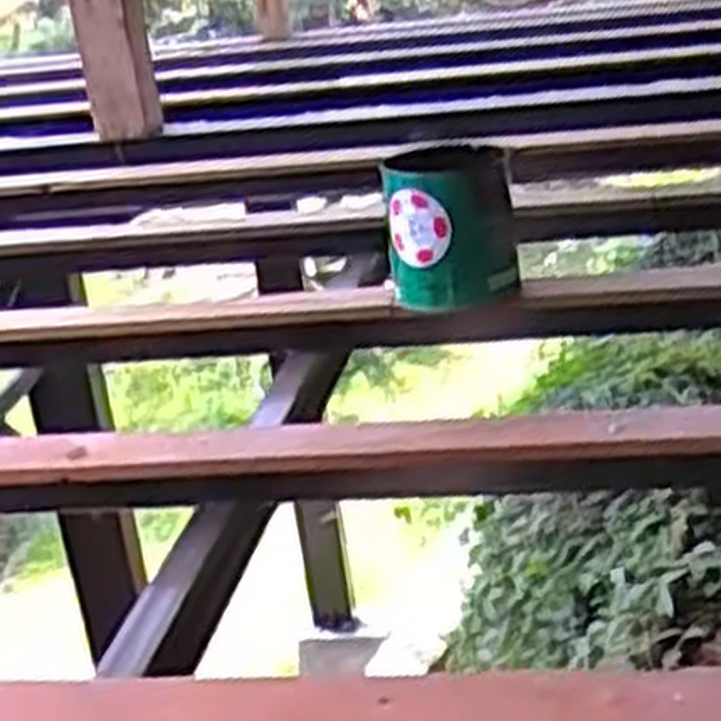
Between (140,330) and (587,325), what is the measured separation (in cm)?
70.2

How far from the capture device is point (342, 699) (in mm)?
1016

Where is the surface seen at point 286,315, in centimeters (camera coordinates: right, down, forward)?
(-11.4, -7.1, 203.6)

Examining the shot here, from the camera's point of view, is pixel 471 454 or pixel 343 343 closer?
pixel 471 454

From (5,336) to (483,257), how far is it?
81.1 centimetres

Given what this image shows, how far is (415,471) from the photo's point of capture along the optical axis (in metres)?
1.46

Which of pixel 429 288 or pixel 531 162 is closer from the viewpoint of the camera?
pixel 429 288

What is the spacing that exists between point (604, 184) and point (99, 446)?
65.09 inches

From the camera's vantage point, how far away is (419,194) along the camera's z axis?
1.81m

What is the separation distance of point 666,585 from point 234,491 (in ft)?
5.40

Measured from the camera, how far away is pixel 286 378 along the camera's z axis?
1.89 metres

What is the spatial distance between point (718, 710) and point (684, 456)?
492 mm

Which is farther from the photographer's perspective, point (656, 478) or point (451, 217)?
point (451, 217)

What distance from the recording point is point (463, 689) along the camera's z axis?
102.6 cm

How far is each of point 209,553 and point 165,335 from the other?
2.090 feet

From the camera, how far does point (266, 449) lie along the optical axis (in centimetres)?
148.9

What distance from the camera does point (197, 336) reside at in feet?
6.86

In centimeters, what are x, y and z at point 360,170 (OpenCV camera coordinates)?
(0.1, -42.3, 291.5)

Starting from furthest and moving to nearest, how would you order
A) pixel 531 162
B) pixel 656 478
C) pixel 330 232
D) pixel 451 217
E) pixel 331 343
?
pixel 531 162 → pixel 330 232 → pixel 331 343 → pixel 451 217 → pixel 656 478

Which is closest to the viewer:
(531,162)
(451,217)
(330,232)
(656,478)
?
(656,478)

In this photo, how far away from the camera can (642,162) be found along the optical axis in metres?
2.88

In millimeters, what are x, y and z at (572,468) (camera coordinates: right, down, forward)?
(236, 120, 1433)

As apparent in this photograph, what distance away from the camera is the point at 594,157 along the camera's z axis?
9.252 feet
